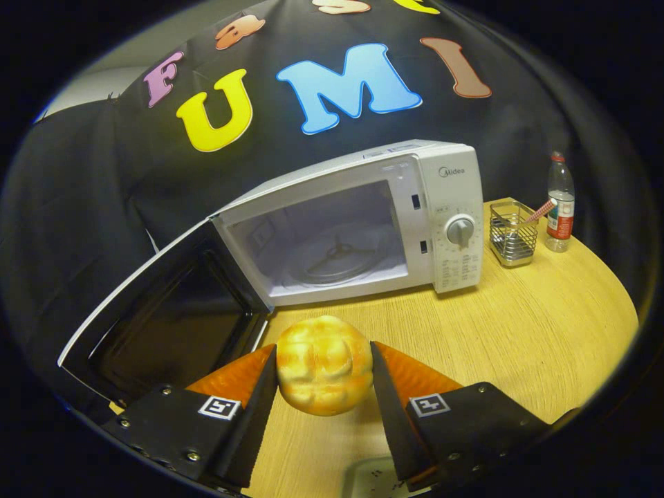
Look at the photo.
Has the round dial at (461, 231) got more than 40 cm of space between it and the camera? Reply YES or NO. NO
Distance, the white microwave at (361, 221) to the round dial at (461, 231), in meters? It's about 0.320 m.
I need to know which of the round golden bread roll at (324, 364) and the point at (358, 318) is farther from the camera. It would be the point at (358, 318).
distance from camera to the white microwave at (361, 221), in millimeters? About 551 mm from the camera.
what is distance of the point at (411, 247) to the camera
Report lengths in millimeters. 311 mm.
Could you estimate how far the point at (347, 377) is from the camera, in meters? 0.103 m, roughly.
